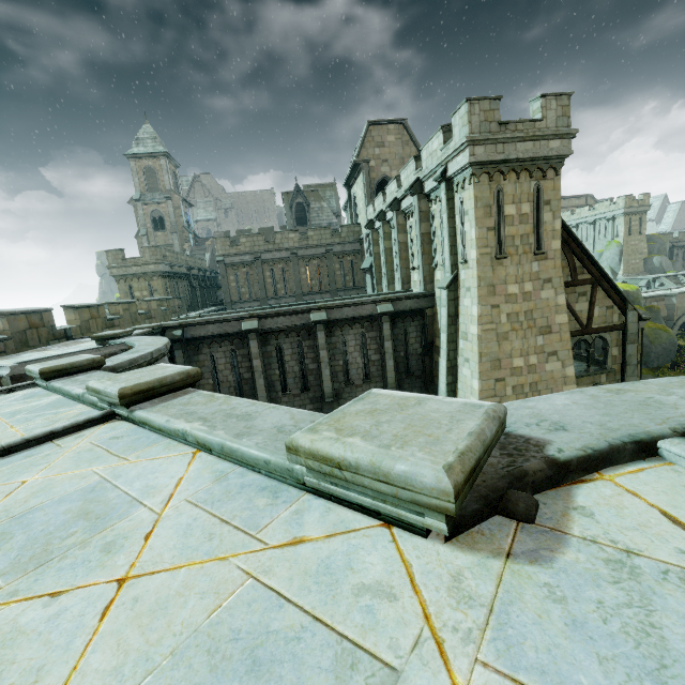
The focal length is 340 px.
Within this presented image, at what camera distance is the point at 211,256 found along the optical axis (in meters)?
48.5

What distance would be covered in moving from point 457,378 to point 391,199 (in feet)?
40.8

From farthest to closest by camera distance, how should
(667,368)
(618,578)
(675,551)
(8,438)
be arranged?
(667,368), (8,438), (675,551), (618,578)

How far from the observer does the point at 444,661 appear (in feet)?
3.55

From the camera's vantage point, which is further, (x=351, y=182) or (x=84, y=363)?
(x=351, y=182)

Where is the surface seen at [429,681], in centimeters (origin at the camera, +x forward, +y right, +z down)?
(104, 26, 102)

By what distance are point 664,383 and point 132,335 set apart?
47.0ft

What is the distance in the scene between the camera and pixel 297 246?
3070 centimetres

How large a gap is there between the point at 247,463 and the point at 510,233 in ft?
44.8

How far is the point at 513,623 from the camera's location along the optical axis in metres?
1.17

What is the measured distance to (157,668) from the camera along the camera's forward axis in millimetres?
1160

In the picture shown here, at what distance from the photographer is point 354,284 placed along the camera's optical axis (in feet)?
107

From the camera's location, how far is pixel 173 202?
49.4 metres

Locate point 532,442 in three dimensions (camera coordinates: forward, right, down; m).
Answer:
(2.06, 1.14, 0.60)

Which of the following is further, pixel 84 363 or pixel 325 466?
pixel 84 363

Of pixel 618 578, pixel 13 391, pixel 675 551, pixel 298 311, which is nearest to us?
pixel 618 578

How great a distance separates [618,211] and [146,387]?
61876mm

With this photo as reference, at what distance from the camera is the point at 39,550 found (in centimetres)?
181

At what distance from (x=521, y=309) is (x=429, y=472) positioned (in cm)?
1381

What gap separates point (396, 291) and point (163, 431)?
1804 cm

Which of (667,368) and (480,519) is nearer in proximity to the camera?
(480,519)

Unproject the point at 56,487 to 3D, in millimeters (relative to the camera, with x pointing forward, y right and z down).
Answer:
(2445, -2044, 1035)

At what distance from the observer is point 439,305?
16641 mm
